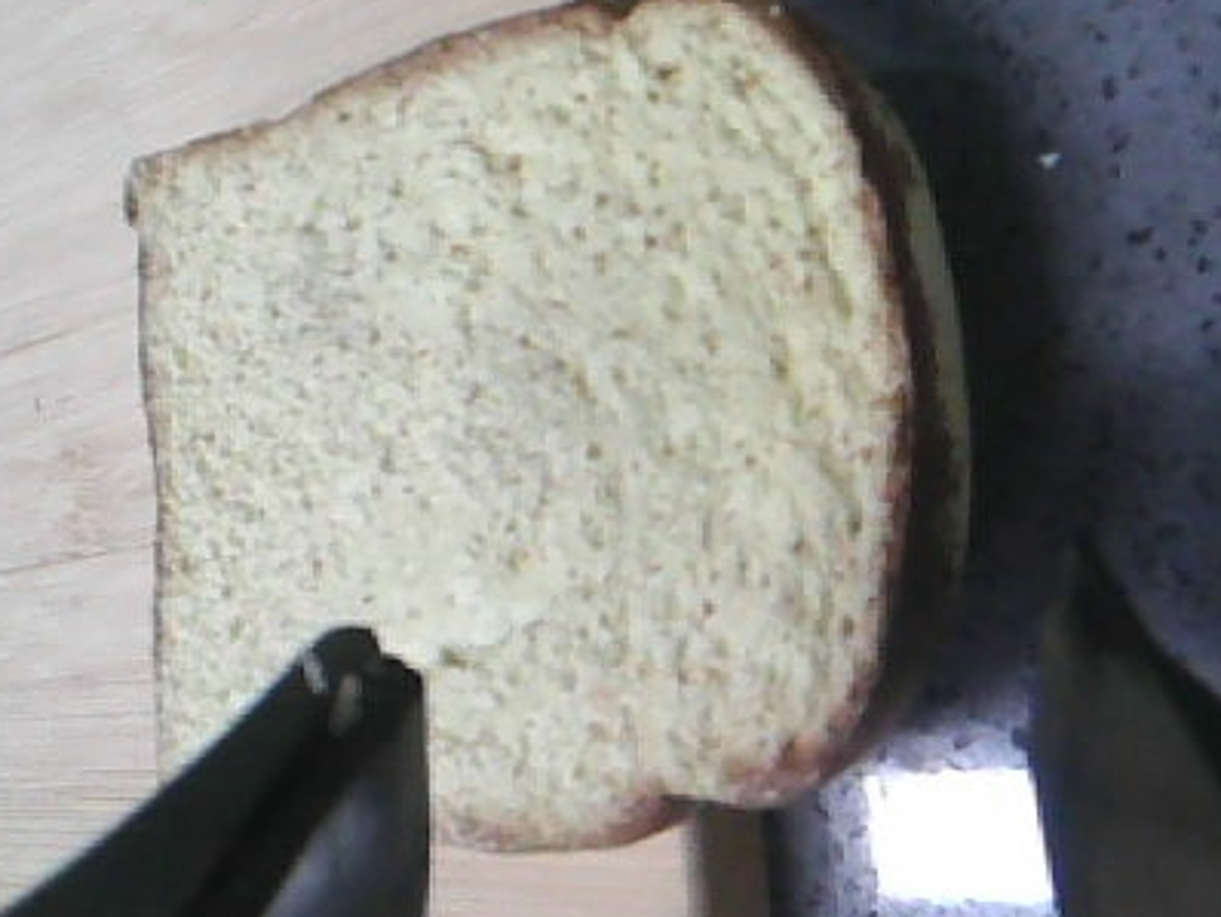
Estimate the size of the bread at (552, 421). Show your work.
Real size ≈ 10.9 cm
Opposite edges: (530, 17), (577, 844)
Size in the image = sqrt((577 - 530)^2 + (844 - 17)^2) = 828 px
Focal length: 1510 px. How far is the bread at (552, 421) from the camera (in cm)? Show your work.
Distance from the camera = focal length * real size / size in the image = 1510 * 10.9 / 828 = 19.9 cm
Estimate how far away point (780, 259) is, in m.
0.182
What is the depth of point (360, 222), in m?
0.227
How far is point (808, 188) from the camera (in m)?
0.181
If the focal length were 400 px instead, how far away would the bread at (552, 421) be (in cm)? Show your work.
Distance from the camera = focal length * real size / size in the image = 400 * 10.9 / 828 = 5.3 cm
